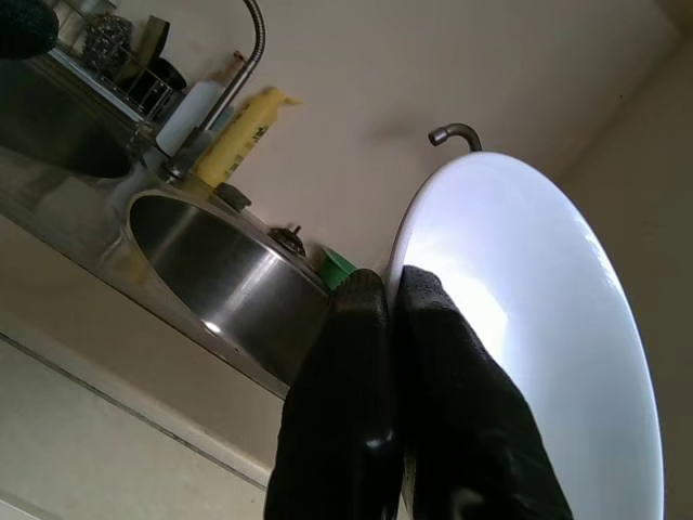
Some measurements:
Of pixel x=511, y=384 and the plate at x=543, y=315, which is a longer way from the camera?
plate at x=543, y=315
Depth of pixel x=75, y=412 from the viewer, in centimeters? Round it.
20
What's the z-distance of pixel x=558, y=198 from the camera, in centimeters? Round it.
17
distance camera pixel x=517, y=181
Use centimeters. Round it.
15
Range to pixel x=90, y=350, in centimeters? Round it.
20
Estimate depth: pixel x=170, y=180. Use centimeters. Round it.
60
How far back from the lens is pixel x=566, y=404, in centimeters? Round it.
18
